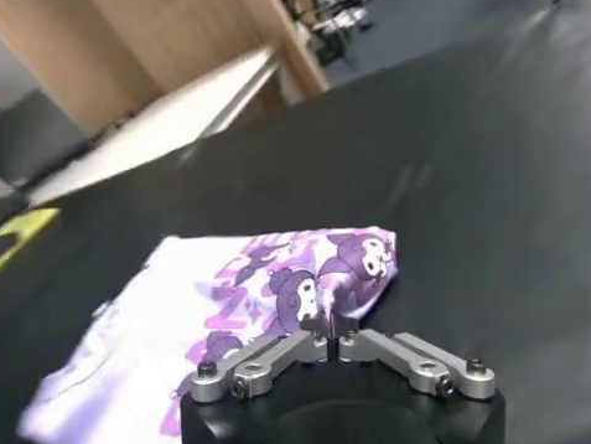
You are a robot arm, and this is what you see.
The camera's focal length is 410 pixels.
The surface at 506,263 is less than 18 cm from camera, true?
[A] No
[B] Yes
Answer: [A]
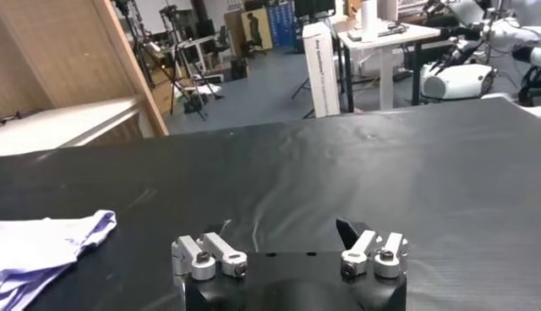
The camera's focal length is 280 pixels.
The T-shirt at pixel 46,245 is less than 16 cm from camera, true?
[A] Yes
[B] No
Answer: [B]
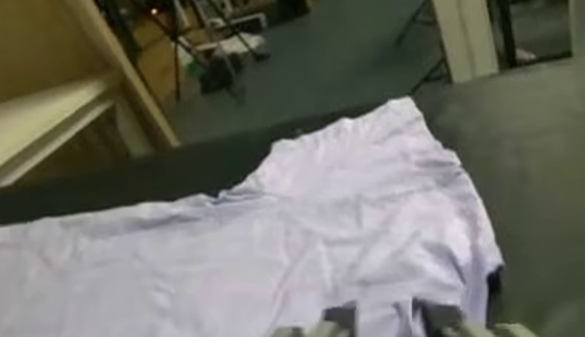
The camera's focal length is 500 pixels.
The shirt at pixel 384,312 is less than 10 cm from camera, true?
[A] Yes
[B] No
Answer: [B]
